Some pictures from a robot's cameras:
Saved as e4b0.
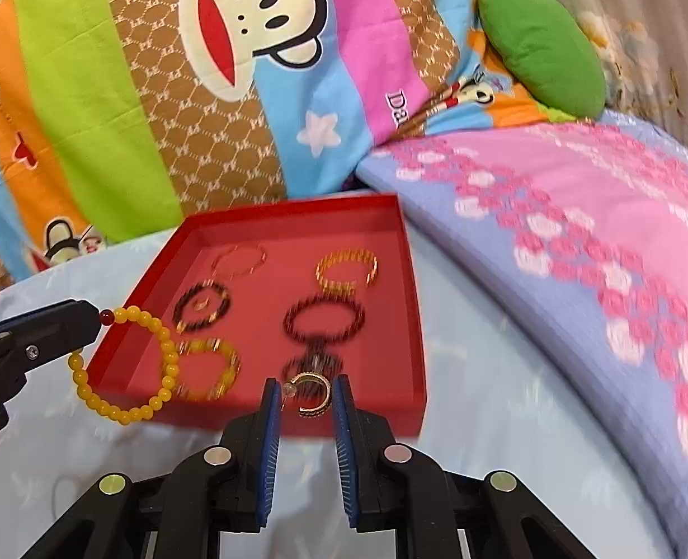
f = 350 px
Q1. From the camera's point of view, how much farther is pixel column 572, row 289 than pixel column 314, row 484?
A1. 5.2 centimetres

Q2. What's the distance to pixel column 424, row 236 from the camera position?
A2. 36.2 centimetres

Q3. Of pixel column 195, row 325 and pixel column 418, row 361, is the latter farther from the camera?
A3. no

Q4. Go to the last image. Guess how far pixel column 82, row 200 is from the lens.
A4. 36.4 centimetres

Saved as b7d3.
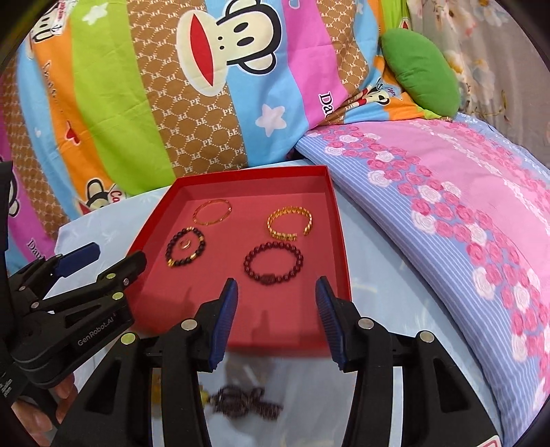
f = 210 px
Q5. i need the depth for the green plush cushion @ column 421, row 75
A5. 39.3 centimetres

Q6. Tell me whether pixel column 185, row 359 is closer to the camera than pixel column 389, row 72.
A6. yes

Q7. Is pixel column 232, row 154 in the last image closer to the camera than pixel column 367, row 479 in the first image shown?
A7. no

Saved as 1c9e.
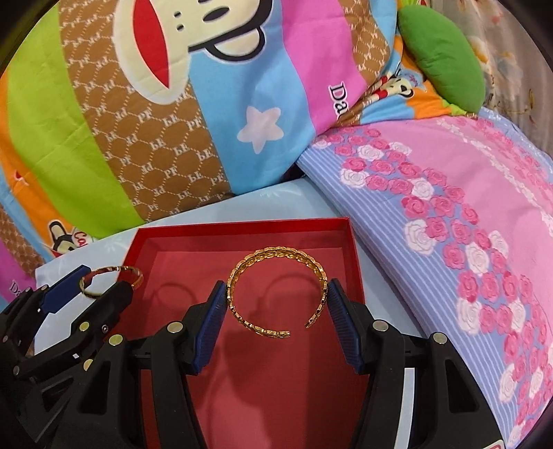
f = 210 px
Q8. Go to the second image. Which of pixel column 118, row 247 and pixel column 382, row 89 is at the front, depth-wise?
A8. pixel column 118, row 247

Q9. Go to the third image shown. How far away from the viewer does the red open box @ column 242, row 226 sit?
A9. 20.6 centimetres

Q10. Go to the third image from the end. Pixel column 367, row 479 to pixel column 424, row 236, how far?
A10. 31.6 centimetres

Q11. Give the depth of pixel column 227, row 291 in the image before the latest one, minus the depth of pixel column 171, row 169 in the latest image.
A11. -12.2 centimetres

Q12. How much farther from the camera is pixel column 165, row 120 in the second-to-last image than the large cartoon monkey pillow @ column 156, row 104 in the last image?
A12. 12.1 centimetres

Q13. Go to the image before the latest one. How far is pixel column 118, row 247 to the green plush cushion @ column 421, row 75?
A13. 86.6 centimetres

